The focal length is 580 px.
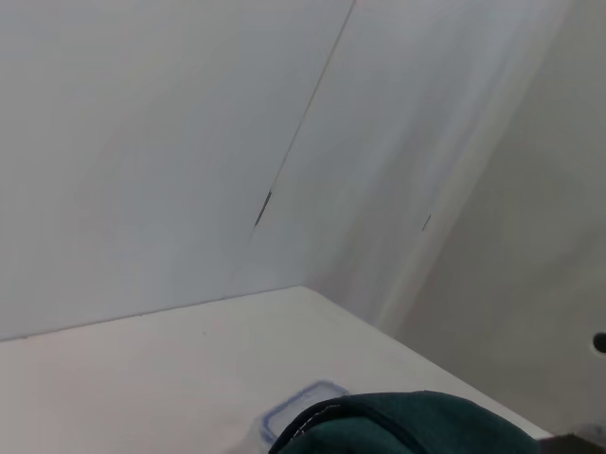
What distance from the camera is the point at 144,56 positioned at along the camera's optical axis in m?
0.41

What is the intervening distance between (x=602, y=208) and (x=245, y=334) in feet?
3.95

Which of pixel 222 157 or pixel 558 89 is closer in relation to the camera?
pixel 222 157

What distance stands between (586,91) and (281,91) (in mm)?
1216

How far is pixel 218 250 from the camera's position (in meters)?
0.63

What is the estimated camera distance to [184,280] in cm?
60.2

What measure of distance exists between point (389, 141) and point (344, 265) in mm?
239

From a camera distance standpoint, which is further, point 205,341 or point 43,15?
point 205,341

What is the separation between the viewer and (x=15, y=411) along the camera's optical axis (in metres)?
0.38

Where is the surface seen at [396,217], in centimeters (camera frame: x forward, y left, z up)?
(112.5, -19.4, 2.4)

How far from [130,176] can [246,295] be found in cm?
32.5

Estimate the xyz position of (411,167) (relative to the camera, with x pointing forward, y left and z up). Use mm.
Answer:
(1050, -209, 112)

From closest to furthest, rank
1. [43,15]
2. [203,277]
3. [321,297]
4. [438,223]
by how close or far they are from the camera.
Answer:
[43,15]
[203,277]
[321,297]
[438,223]

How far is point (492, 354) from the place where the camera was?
5.336ft

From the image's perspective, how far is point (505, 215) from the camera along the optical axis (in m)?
1.60

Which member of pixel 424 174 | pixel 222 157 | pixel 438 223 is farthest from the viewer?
pixel 438 223

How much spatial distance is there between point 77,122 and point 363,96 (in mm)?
428

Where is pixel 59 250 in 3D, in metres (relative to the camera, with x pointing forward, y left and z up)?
(0.433, 0.177, -0.015)

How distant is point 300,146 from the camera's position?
2.182 feet

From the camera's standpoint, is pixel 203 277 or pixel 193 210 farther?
pixel 203 277

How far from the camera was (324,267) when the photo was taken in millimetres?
934

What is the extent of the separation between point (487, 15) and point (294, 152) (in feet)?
1.73

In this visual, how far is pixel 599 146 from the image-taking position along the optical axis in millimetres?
1489
